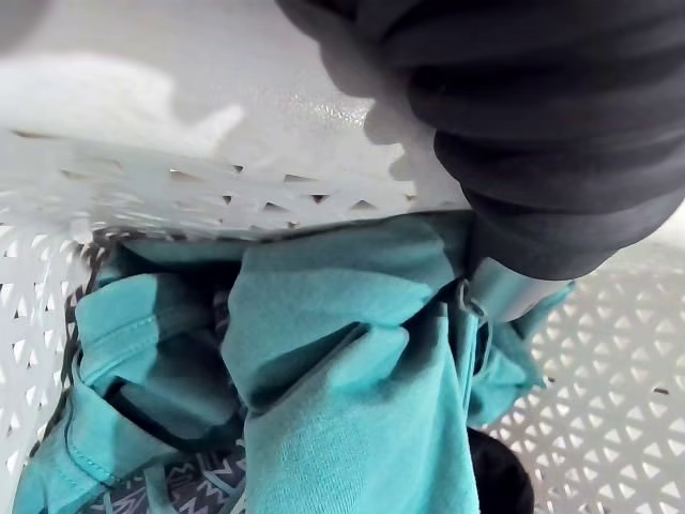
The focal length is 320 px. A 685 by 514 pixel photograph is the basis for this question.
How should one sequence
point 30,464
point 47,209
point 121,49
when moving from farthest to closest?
point 30,464 > point 47,209 > point 121,49

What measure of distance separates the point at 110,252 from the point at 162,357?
2.08 inches

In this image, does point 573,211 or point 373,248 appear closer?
point 573,211

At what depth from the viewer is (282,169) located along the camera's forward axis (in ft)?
0.223

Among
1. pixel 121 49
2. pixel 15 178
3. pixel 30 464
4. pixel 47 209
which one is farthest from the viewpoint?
pixel 30 464

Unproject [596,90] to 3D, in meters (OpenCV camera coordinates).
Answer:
(0.031, -0.023, 0.041)

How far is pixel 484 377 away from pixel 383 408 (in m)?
0.094

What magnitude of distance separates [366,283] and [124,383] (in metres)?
0.126

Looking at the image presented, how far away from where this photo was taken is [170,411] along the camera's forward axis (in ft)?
0.475

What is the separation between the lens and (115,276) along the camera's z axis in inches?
5.73

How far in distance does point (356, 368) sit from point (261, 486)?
3.6cm

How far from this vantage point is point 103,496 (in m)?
0.138

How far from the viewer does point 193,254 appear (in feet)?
0.439

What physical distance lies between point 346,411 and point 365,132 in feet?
0.218

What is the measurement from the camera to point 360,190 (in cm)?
7.6

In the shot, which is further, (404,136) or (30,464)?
(30,464)

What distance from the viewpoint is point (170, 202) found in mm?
92

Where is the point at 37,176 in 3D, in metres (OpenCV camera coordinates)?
(-0.082, -0.024, 0.083)

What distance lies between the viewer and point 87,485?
0.135 meters

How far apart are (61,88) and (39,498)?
0.545 ft

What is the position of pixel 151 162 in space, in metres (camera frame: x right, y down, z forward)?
(-0.045, -0.023, 0.072)

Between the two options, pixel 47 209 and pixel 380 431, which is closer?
pixel 380 431

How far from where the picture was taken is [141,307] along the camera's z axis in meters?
0.140
